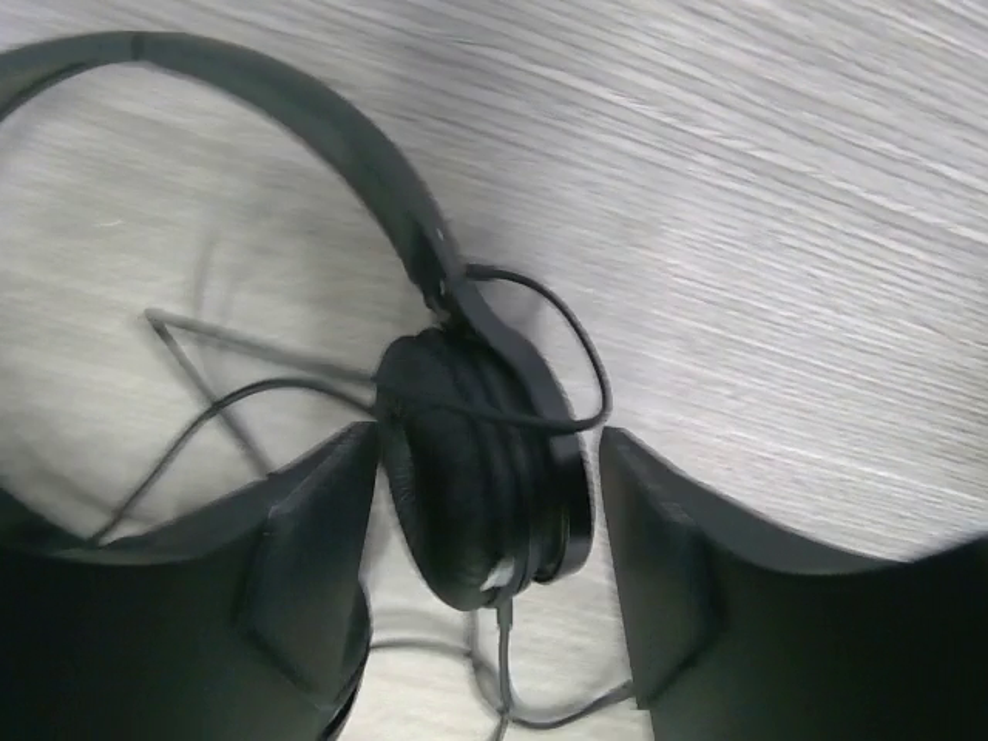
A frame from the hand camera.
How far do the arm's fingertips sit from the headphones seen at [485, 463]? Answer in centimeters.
1.1 cm

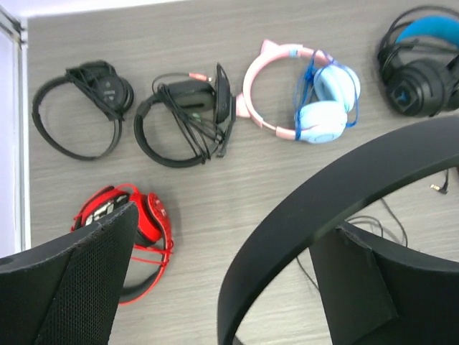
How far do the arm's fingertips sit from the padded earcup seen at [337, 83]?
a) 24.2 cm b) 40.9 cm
b

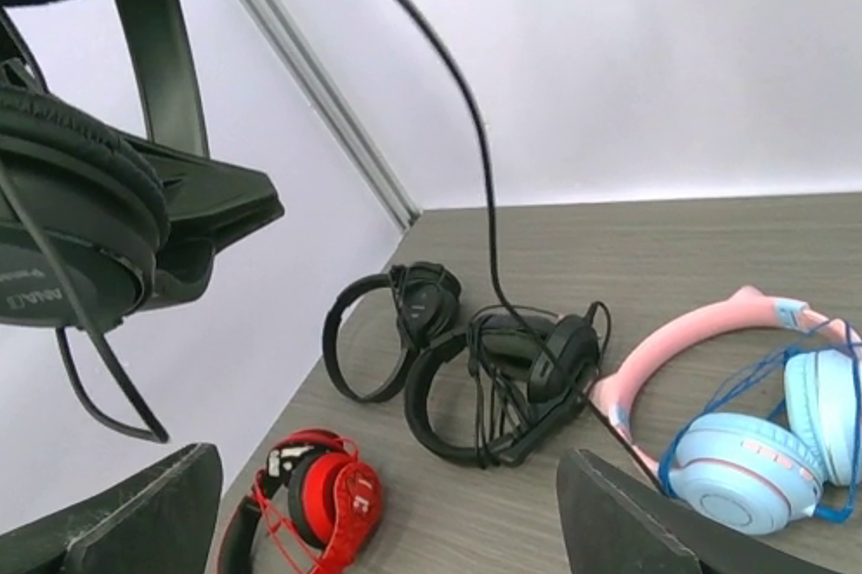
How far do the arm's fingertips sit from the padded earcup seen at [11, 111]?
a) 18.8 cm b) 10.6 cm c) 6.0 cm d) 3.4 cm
b

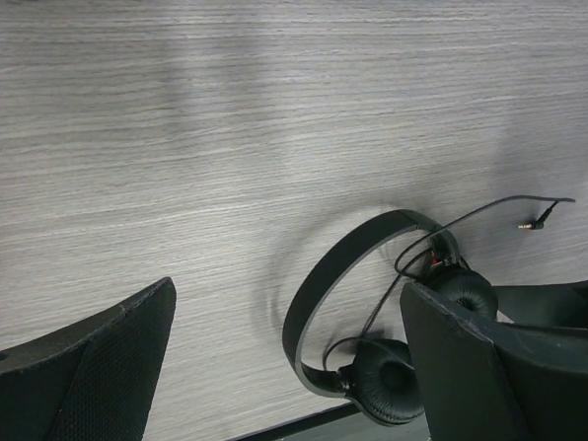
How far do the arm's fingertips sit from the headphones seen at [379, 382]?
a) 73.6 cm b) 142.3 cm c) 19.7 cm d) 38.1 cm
c

